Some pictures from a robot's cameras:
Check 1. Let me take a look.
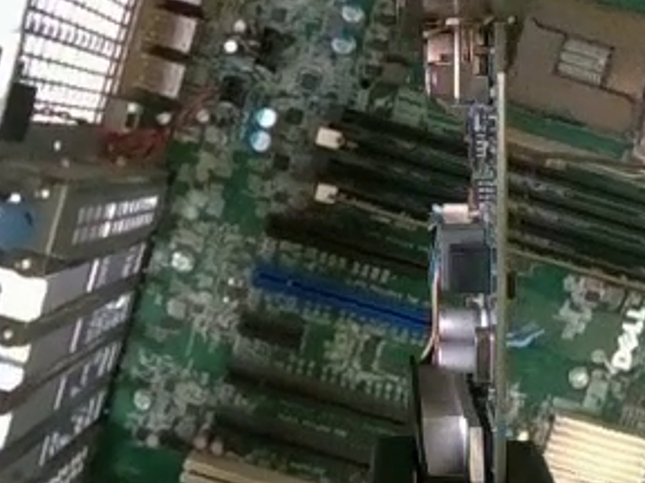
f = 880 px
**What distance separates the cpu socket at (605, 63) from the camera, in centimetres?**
33.3

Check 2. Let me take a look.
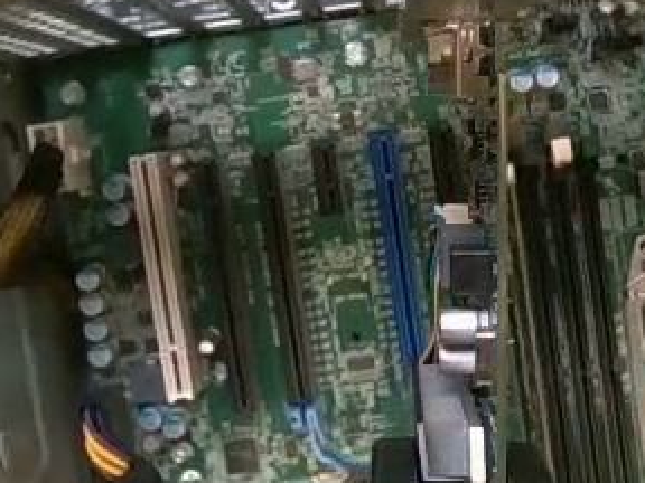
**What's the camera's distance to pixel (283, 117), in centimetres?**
31.2

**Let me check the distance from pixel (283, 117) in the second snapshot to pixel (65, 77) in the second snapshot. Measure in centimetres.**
7.8

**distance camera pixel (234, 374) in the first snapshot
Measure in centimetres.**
35.1

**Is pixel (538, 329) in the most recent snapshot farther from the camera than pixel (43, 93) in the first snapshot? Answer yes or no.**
yes

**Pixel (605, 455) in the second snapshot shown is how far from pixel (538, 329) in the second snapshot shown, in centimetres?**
5.1

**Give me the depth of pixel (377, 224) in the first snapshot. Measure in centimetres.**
34.6

